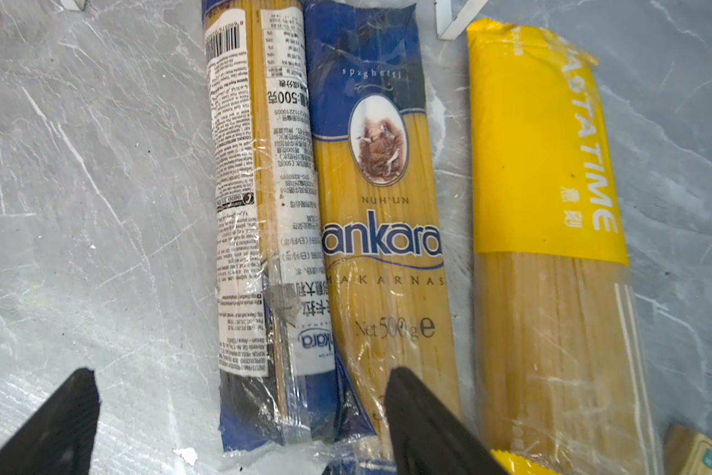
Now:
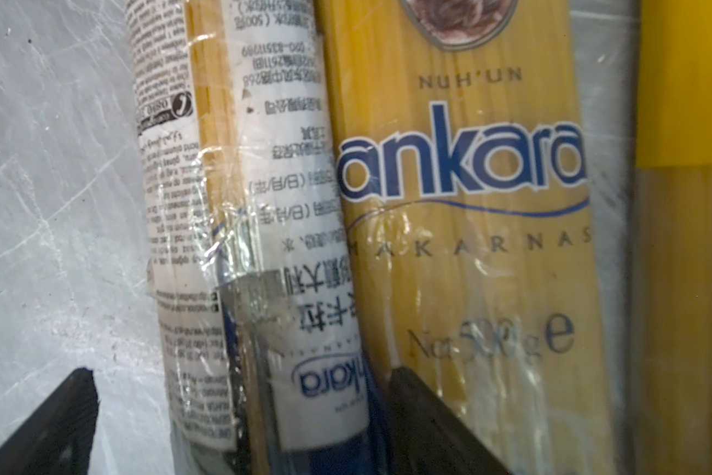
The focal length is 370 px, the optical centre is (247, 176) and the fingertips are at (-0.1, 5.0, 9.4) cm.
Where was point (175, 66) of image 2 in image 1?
[246, 179]
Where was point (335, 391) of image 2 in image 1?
[319, 347]
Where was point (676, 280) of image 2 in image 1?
[489, 310]
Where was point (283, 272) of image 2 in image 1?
[295, 284]
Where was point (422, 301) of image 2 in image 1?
[362, 306]
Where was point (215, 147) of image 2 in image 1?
[264, 221]
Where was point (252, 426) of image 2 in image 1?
[277, 362]
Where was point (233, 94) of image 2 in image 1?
[275, 196]
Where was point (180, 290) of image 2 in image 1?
[240, 293]
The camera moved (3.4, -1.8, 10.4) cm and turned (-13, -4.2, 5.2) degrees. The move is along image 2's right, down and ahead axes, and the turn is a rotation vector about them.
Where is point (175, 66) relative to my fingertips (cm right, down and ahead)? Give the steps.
In image 1: (246, 179)
Lens distortion: small
Corrected for the turn = (246, 179) rotated by (13, 4.2, -5.2) degrees = (270, 93)
Disparity in x = 270 - 175 = 95 px
Pixels from centre = 270 - 247 = 23 px
Depth = (focal length * move right - pixels from centre * move ahead) / disparity = (370 * 3.4 - 23 * 10.4) / 95 = (1258 - 239.2) / 95 = 1018.8 / 95 = 10.7 cm
Right of the camera: about -2.1 cm
Down from the camera: about -3.0 cm
From the fingertips = (right, down, depth) - fingertips = (-2.1, -3.0, 10.7) - (-0.1, 5.0, 9.4) = (-2.0, -8.0, 1.3) cm
Is that point where the fingertips would close? no
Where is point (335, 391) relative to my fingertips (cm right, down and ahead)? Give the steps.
In image 1: (319, 347)
Lens distortion: small
Corrected for the turn = (319, 347) rotated by (13, 4.2, -5.2) degrees = (352, 248)
Disparity in y = 248 - 391 = -143 px
Pixels from centre = 248 - 176 = 72 px
Depth = (focal length * move down - pixels from centre * move ahead) / disparity = (370 * (-1.8) - 72 * 10.4) / (-143) = (-666 - 748.8) / (-143) = -1414.8 / (-143) = 9.9 cm
Right of the camera: about 2.4 cm
Down from the camera: about 5.4 cm
From the fingertips = (right, down, depth) - fingertips = (2.4, 5.4, 9.9) - (-0.1, 5.0, 9.4) = (2.5, 0.4, 0.5) cm
Is that point where the fingertips would close? maybe
